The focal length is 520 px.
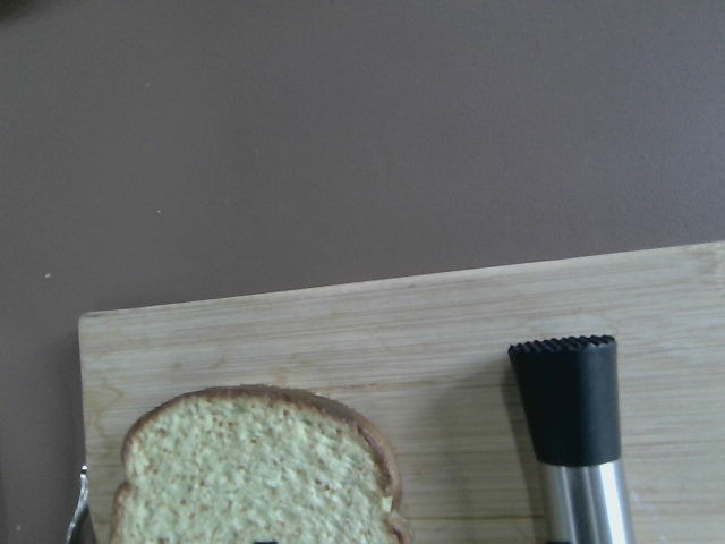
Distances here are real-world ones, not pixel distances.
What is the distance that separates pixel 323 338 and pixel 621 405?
10.8cm

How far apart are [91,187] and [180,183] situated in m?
0.047

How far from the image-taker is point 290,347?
204mm

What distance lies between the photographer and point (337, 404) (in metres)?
0.193

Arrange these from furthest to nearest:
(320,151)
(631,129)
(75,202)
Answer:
(75,202) > (320,151) > (631,129)

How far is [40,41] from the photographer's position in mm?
263

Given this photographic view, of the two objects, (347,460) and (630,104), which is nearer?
(347,460)

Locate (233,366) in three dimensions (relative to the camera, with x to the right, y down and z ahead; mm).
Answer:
(-51, 38, 208)

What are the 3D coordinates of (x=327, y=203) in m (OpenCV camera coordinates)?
(-0.015, -0.029, 0.225)

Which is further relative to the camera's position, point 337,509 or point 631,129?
point 631,129

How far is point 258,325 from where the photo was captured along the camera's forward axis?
20.7 centimetres

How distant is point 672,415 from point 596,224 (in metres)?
0.072

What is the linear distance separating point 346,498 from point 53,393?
0.512 feet

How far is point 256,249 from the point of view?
0.753ft

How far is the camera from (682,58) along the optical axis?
0.200m

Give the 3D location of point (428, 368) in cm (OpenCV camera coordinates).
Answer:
(2.4, 3.6, 19.3)

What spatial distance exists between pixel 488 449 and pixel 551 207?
95mm

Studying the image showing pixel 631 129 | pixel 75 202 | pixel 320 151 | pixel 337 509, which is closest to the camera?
pixel 337 509

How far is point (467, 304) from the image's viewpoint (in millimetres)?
193

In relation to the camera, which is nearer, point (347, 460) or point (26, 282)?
point (347, 460)

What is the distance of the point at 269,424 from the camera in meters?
0.184

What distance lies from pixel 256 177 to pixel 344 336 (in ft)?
0.276

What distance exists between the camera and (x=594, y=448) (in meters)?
0.156
